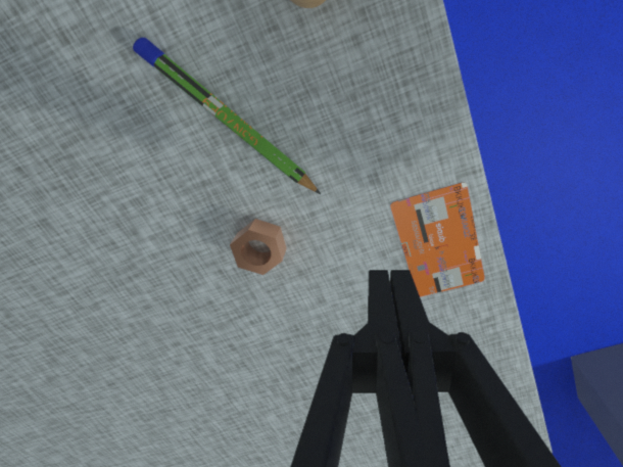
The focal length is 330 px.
(1) Align with the nut: left or right?
Solution: Left
(2) How should I move — left/right, up/down — so the gripper aims at the pencil?
Solution: 3.7 inches left and 2.8 inches up
(3) Q: lateral offset of the card from the end effector's fingertips.
Solution: 1.8 inches right
